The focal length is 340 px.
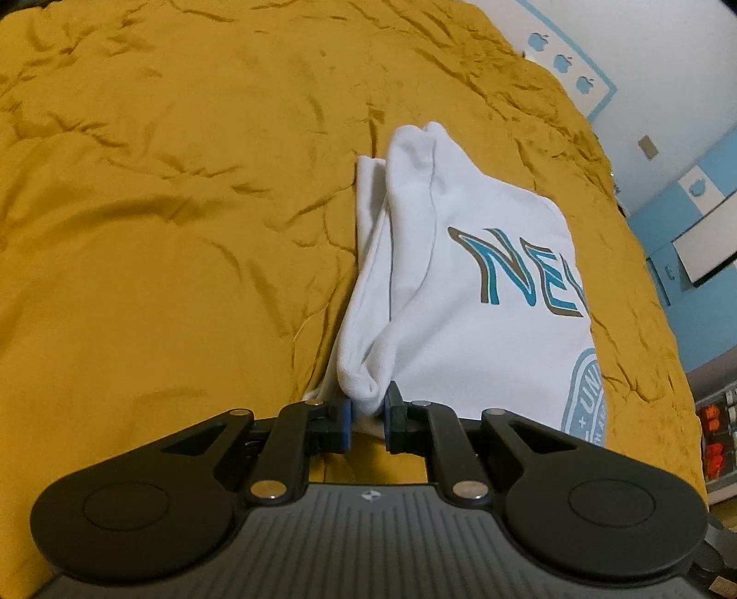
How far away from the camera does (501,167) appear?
0.471 m

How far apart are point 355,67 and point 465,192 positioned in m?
0.285

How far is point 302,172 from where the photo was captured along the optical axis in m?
0.229

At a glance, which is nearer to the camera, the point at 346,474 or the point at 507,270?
the point at 346,474

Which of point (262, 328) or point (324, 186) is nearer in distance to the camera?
point (262, 328)

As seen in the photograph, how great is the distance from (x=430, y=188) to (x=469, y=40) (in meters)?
1.156

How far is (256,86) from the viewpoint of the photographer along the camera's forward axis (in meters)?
0.256

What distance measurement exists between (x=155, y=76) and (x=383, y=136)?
0.756 ft

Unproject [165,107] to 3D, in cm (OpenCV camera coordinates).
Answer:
(-15.2, -14.8, 18.8)

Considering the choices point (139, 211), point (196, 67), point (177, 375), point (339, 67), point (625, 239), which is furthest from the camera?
point (625, 239)

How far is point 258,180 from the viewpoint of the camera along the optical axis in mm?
202

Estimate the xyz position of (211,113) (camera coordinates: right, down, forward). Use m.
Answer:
(-0.121, -0.148, 0.210)

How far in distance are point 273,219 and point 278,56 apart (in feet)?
0.897

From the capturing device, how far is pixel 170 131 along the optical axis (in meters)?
0.181

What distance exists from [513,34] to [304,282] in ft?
5.994

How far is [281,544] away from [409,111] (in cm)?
46.5

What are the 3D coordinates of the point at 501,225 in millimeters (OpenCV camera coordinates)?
(119, -75, 291)

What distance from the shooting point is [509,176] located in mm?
466

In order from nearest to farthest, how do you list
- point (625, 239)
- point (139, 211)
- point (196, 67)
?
point (139, 211) → point (196, 67) → point (625, 239)

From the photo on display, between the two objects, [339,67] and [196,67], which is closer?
[196,67]

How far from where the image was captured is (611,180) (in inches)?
48.24

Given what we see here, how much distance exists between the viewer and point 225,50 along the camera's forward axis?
268mm

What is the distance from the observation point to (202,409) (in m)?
0.122
